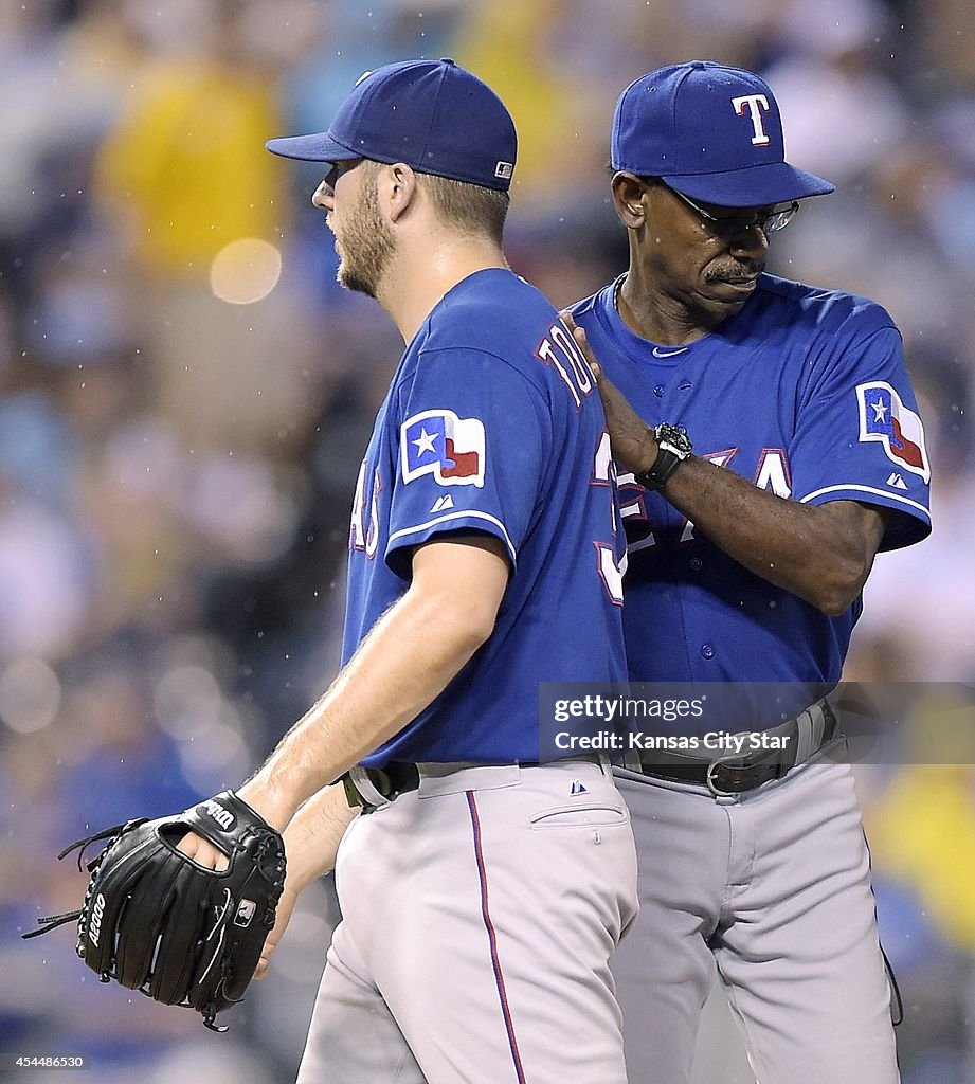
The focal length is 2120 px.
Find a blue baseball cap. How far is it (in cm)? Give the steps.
Pixel: (418, 126)
Opposite edges: (269, 141), (515, 130)
Apparent size = sqrt((515 - 269)^2 + (141 - 130)^2) = 246 px
Real size: about 27.5 cm
Depth = focal length * real size / apparent size = 2120 * 27.5 / 246 = 237.0 cm
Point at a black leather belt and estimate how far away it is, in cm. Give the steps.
Pixel: (407, 779)
Opposite edges: (346, 788), (605, 758)
Apparent size = sqrt((605 - 346)^2 + (788 - 758)^2) = 261 px
Real size: about 27.8 cm
Depth = focal length * real size / apparent size = 2120 * 27.8 / 261 = 225.8 cm
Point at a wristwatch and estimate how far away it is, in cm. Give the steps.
Pixel: (666, 455)
Opposite edges: (650, 488), (679, 430)
Apparent size = sqrt((679 - 650)^2 + (488 - 430)^2) = 65 px
Real size: about 7.8 cm
Depth = focal length * real size / apparent size = 2120 * 7.8 / 65 = 254.4 cm
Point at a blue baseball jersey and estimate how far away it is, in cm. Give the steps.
Pixel: (512, 486)
Opposite edges: (490, 269), (499, 759)
Apparent size = sqrt((499 - 490)^2 + (759 - 269)^2) = 490 px
Real size: about 50.8 cm
Depth = focal length * real size / apparent size = 2120 * 50.8 / 490 = 219.8 cm
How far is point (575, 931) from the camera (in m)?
2.166
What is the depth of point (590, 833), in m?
2.191
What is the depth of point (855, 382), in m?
2.667
